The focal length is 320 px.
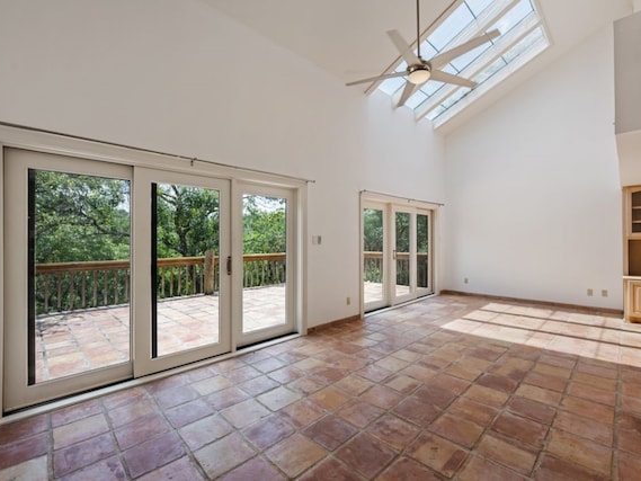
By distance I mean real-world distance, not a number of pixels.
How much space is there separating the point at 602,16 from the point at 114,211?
24.3ft

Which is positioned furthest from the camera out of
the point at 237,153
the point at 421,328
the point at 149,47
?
the point at 421,328

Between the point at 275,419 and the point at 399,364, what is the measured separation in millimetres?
1477

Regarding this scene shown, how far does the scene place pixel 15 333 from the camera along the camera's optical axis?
95.6 inches

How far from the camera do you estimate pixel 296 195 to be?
13.9 feet

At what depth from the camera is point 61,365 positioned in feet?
8.71

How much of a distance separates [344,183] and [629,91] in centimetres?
314

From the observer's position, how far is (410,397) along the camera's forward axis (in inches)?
102

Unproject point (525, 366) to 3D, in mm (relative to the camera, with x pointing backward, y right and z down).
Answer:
(-3192, 2077, 1276)

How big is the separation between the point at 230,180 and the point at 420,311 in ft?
12.7

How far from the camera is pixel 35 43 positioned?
7.78 ft

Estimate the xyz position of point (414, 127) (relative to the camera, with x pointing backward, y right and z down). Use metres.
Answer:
(-6.29, 1.86, -2.23)

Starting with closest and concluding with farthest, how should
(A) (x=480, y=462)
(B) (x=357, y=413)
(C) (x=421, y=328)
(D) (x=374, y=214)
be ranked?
(A) (x=480, y=462) → (B) (x=357, y=413) → (C) (x=421, y=328) → (D) (x=374, y=214)

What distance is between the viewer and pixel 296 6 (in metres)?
3.41

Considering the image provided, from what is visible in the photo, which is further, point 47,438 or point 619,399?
point 619,399

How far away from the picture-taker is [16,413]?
2.37 metres

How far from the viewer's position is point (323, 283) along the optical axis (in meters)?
4.54

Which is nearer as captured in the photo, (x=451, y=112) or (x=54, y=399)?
(x=54, y=399)

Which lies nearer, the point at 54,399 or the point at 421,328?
the point at 54,399

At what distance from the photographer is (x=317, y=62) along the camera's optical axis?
4341 millimetres

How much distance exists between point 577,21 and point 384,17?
360 cm

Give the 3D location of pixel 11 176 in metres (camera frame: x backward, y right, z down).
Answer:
(-2.40, -2.28, -0.47)

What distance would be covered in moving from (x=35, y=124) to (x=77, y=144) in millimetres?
262
